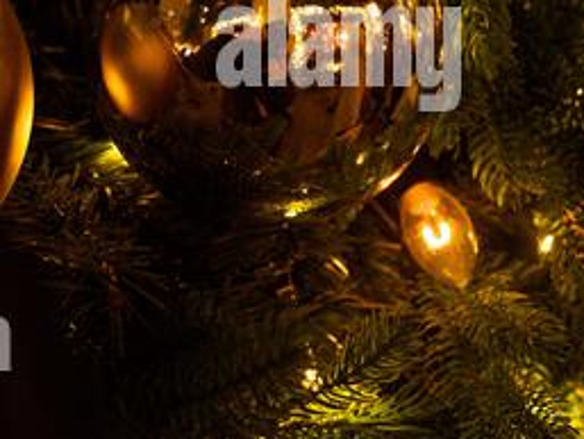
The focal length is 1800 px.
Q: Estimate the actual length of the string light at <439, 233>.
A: 31 millimeters
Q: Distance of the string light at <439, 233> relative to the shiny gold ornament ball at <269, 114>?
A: 118 millimeters
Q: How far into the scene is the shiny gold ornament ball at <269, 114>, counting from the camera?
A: 402 millimeters
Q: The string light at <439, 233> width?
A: 19 millimeters
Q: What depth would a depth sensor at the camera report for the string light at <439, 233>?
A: 506 millimeters
